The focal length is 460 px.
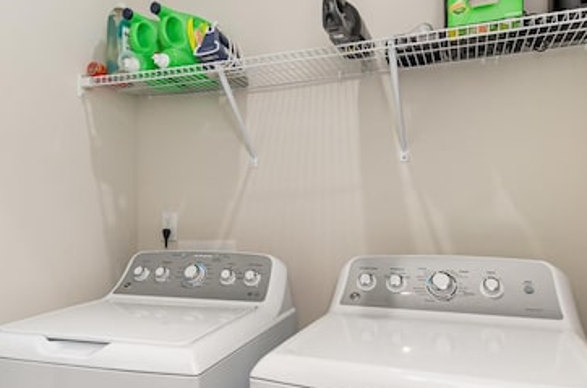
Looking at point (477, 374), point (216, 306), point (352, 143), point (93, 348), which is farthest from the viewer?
point (352, 143)

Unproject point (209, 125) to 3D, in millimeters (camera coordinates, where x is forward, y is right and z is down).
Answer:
(1924, -346, -276)

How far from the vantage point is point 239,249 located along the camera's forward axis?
184 centimetres

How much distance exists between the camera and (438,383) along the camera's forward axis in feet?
2.67

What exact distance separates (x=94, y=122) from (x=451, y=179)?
1321 millimetres

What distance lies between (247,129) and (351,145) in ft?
1.40

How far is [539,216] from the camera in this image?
1.51 m

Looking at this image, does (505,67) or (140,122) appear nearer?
(505,67)

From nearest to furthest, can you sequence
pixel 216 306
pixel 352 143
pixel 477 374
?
pixel 477 374 < pixel 216 306 < pixel 352 143

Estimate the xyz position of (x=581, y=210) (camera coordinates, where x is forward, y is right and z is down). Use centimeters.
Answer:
(147, 90, 5)

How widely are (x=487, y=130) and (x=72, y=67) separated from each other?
146cm

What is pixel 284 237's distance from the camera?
1779 mm

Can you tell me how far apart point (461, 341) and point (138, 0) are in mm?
1875

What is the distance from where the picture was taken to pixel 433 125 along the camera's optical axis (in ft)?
5.36

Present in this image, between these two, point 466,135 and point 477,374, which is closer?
point 477,374

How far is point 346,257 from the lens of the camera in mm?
1694

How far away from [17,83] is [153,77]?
42 centimetres

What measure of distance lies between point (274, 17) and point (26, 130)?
3.25ft

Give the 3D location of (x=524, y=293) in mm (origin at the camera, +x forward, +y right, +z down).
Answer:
(1277, 636, 276)

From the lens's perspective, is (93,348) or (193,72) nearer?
(93,348)

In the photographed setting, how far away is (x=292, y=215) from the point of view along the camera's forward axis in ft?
5.83

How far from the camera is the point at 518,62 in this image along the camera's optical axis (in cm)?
156

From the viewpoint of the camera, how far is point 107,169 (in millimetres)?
1813
